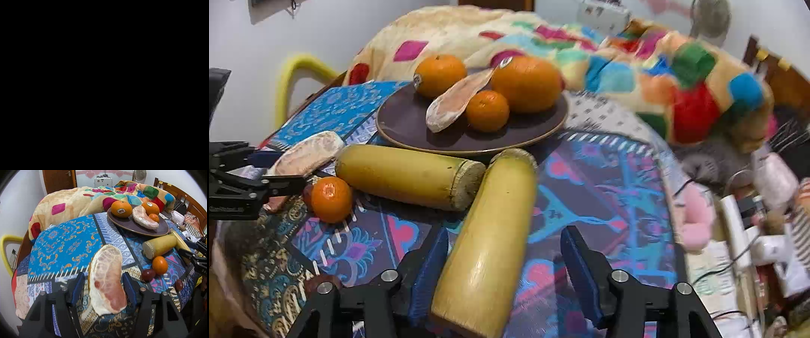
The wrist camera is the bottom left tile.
(1) Compared with the spot at <100, 203>, is the spot at <129, 207> closer to the camera?
Solution: yes
(2) camera to the blanket seen at <77, 200> distance pls
Give it in inches.
Solution: about 14.8 inches
(3) Quick check: how far is the spot at <50, 251> from the blanket seen at <77, 200> (inches)?
Solution: about 14.9 inches
(4) I need the depth offset of the spot at <114, 198> relative to the spot at <94, 239>, please. Give it in inches.
Solution: about 10.0 inches
